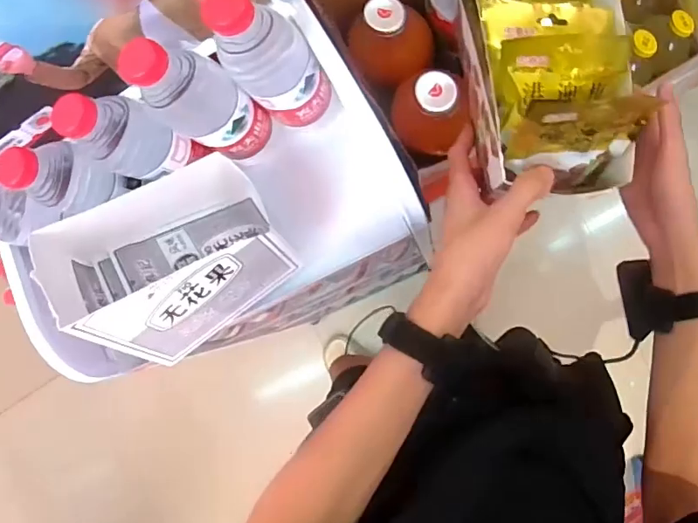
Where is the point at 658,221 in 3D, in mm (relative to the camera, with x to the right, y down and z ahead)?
(249, -37, 378)

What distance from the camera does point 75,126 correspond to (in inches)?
13.00

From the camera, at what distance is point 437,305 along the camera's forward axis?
359 millimetres

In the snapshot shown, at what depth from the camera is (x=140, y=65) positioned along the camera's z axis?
1.042 feet

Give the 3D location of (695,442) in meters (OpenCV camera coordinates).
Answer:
(0.284, 0.132, 0.345)

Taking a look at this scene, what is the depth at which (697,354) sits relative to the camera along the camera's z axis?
0.36 metres

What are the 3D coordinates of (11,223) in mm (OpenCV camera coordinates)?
(-313, -43, 431)

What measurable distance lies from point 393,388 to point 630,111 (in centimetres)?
25.8

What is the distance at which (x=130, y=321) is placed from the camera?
0.40 meters

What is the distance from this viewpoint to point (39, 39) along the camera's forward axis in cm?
29.0

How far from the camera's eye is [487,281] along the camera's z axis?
0.36m

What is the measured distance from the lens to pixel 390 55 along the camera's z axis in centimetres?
49.8

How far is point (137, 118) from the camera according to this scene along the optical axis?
16.32 inches
